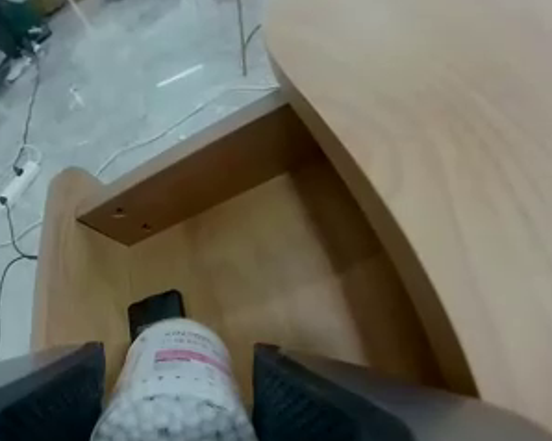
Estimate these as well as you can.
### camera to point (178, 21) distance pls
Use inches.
48in

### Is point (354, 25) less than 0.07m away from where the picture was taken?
no

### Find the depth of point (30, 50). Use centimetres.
152cm

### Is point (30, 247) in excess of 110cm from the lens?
no

